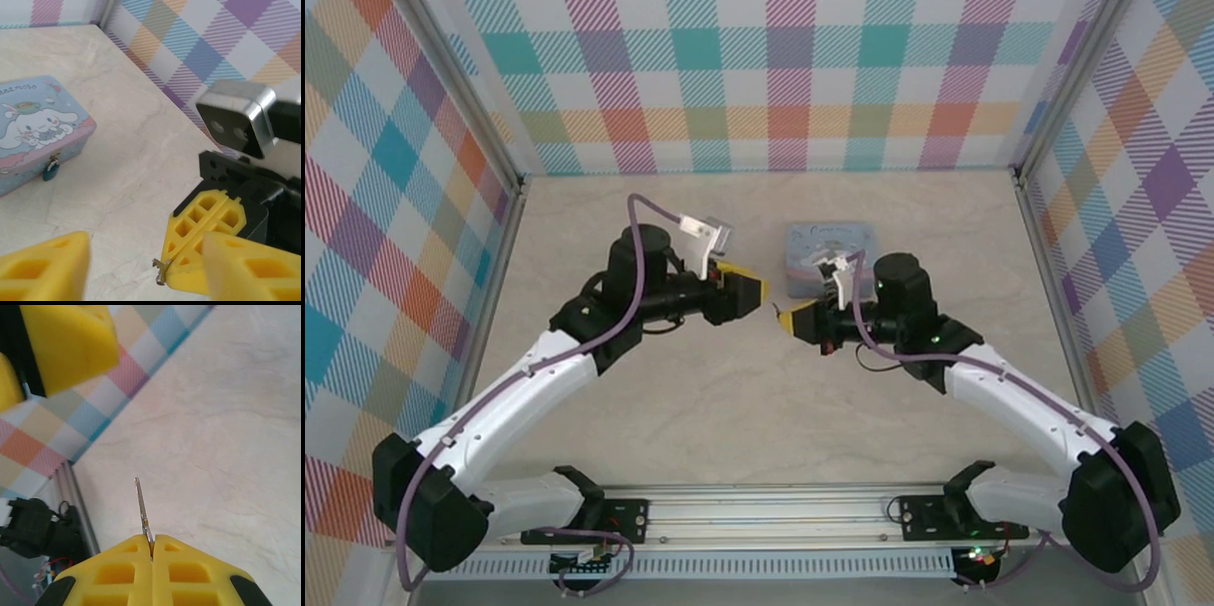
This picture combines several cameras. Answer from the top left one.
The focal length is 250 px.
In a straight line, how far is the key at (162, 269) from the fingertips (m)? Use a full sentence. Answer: The key at (162, 269) sits 0.065 m from the gripper's fingertips.
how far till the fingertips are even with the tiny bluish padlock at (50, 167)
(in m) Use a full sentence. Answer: The gripper's remaining advance to be level with the tiny bluish padlock at (50, 167) is 0.254 m.
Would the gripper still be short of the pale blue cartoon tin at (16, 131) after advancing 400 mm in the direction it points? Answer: No
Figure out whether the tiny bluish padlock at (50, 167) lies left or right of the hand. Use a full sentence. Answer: Compared with the jaws, the tiny bluish padlock at (50, 167) is off to the left.
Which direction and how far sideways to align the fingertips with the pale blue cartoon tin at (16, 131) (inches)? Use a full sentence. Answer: The left/right gap between the gripper fingers and the pale blue cartoon tin at (16, 131) measures 6.7 in left.
